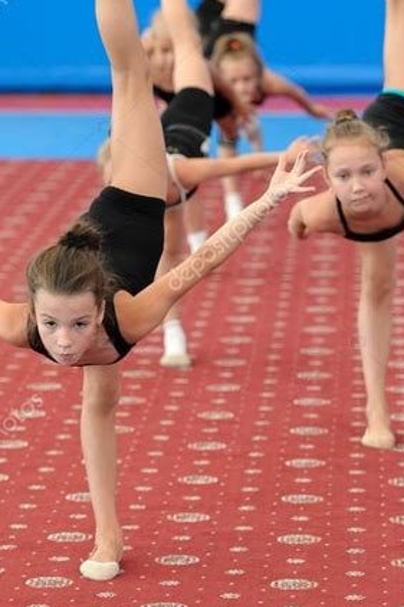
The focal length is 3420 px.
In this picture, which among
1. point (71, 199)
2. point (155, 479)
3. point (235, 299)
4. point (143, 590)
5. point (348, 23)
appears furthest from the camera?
point (348, 23)

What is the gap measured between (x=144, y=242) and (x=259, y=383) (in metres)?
2.61

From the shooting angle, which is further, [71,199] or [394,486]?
[71,199]

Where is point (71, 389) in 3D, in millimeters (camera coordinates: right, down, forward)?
(-373, 244, 9757)

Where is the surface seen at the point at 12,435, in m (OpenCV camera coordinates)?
(-0.49, 0.34, 8.89)

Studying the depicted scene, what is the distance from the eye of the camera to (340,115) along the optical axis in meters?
8.17

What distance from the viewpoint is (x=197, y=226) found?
39.6ft

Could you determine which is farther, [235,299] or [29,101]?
[29,101]

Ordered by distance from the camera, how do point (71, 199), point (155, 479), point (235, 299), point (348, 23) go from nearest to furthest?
point (155, 479) < point (235, 299) < point (71, 199) < point (348, 23)

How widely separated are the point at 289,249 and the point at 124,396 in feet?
12.5

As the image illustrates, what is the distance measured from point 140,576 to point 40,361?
133 inches

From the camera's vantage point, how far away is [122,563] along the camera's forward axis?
7.15m

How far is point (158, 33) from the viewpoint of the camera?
10933mm

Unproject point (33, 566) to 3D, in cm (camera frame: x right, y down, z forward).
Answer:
(-35, 54, 709)

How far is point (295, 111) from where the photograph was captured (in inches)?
825

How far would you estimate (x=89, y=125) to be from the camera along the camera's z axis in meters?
19.6

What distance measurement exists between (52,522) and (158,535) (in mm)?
274

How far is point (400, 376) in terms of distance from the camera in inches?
388

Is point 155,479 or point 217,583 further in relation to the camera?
point 155,479

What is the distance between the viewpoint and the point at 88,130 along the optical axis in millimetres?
19336

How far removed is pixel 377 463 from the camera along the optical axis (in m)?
8.35

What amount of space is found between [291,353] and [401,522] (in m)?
2.88

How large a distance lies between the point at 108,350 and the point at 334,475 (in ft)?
6.05
